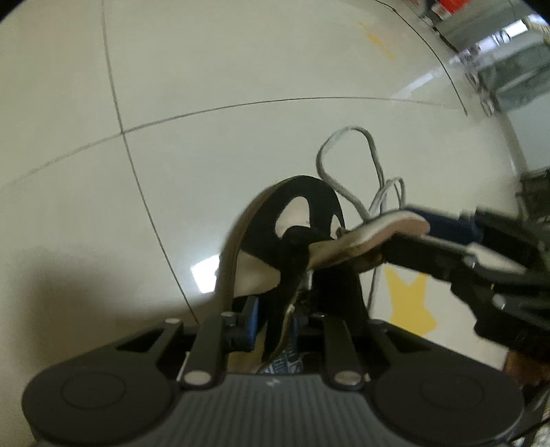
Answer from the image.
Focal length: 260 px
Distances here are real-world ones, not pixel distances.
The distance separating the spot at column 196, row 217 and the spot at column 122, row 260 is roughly 7.8 centimeters.
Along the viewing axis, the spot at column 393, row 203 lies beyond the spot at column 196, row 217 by 13.3 centimeters.
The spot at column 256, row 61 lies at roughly 29.1 centimeters from the camera.
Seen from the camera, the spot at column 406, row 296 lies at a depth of 34.0 centimeters.
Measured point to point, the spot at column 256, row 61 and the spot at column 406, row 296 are 40.5 centimeters apart.
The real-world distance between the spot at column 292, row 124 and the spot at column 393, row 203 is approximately 19.4 centimeters.
